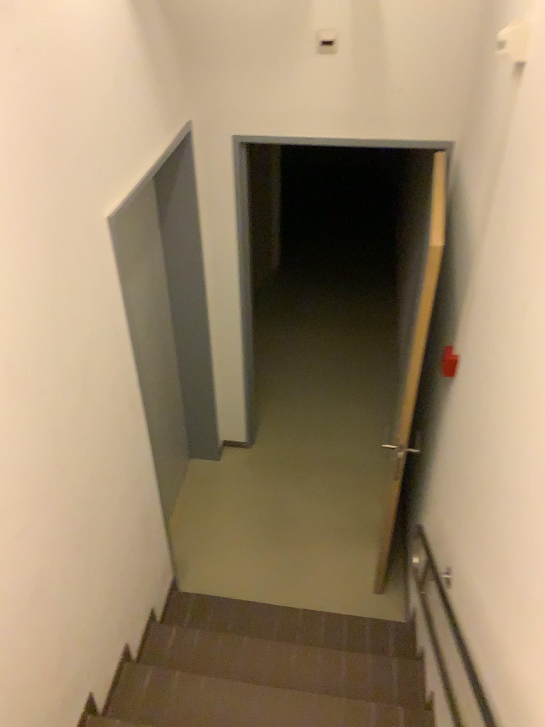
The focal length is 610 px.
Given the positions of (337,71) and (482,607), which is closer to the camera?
(482,607)

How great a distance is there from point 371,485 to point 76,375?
7.99 feet

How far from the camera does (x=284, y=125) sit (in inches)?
107

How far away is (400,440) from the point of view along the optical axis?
2.56 meters

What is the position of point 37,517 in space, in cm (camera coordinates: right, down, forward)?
(-61, 42, 157)

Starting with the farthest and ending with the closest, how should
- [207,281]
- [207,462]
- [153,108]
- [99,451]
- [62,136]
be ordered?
[207,462], [207,281], [153,108], [99,451], [62,136]

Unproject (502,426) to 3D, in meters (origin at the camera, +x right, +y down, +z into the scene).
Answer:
(0.60, 0.18, 1.57)

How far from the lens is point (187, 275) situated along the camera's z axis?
316 cm

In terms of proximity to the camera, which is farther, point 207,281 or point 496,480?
point 207,281

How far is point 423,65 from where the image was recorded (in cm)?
253

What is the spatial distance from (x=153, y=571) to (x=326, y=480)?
1.40m

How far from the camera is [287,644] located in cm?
263

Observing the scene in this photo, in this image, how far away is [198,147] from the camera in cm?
284

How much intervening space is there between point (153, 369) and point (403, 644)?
5.68 ft

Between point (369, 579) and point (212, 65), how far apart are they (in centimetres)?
262

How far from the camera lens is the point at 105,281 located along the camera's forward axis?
6.27ft

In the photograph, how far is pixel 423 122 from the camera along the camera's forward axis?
2629mm

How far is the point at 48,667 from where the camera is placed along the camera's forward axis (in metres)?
1.71

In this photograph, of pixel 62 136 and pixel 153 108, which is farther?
pixel 153 108

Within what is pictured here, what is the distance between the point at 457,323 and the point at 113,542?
1.53 meters

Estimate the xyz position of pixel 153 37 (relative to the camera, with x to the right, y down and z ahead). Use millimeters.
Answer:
(-425, -1148, 2182)

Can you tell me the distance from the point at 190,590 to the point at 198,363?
1224 millimetres

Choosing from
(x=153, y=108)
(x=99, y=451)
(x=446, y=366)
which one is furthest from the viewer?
(x=446, y=366)
